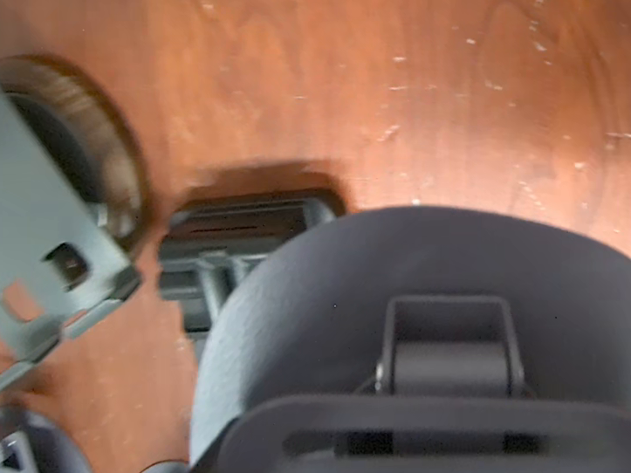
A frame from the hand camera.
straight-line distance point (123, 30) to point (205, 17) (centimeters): 3.4
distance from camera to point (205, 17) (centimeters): 20.3
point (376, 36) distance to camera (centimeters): 17.9
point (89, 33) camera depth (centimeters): 22.6
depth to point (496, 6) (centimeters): 15.9
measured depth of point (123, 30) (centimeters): 21.9
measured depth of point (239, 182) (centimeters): 22.4
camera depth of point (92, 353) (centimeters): 29.1
